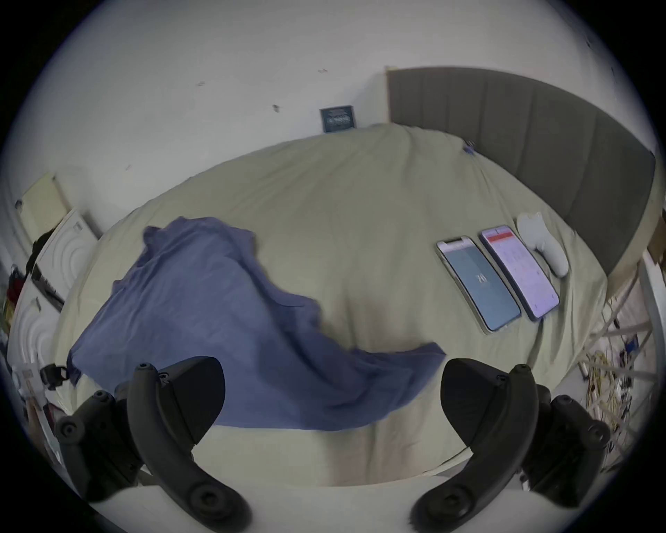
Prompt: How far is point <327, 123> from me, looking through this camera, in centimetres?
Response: 88.9 centimetres.

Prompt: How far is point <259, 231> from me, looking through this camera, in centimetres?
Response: 33.4 centimetres.

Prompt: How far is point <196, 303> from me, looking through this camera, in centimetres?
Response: 24.1 centimetres.

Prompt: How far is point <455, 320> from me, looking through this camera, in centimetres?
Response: 19.2 centimetres.

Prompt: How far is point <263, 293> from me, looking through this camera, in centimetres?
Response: 24.1 centimetres.

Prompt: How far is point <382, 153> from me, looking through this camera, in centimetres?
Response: 48.4 centimetres.

